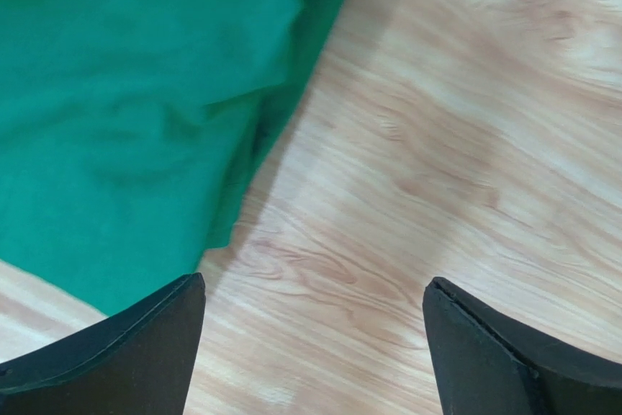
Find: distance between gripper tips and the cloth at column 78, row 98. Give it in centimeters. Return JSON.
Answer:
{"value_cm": 14.4}
